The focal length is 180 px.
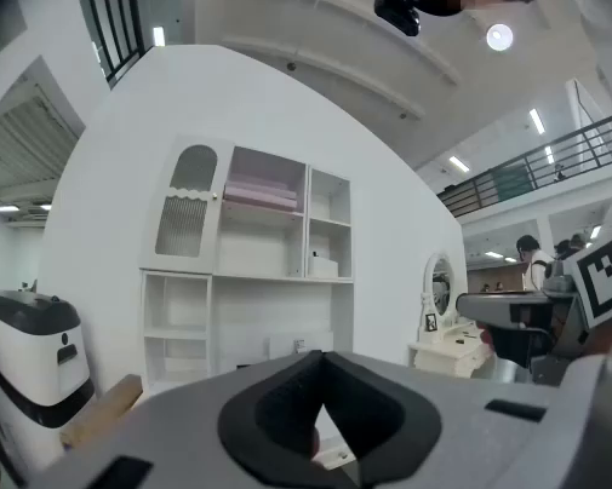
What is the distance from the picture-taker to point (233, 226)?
3.315 feet

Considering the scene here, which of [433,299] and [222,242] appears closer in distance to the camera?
[222,242]

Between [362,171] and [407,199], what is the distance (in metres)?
0.558

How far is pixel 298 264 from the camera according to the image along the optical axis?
88.7 cm

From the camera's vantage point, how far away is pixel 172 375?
0.649 metres

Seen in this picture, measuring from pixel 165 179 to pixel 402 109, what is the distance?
17.179ft

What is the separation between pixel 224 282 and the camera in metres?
0.958

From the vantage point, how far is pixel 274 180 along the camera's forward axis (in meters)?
1.072

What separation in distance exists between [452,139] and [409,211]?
4232 mm

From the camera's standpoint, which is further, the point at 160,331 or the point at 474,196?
the point at 474,196

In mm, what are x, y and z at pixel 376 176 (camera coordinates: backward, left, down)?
(-1520, -613, -621)

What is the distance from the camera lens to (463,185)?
3605 mm

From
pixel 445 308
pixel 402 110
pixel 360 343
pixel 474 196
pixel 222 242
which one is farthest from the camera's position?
pixel 402 110

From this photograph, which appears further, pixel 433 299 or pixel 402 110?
pixel 402 110

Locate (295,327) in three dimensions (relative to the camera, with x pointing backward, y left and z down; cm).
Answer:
(-102.3, 7.1, 49.5)

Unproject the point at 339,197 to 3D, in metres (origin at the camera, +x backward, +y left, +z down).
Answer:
(-1.177, -0.219, -0.310)

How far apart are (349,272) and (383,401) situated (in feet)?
3.085

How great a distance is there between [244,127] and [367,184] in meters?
1.048

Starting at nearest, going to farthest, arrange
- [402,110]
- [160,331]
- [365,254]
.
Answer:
[160,331] → [365,254] → [402,110]

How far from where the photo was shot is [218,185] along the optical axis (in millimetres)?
768

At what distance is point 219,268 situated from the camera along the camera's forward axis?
93.8 cm

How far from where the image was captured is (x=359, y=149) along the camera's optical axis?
154.3 cm

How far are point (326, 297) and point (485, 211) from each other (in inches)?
166.22
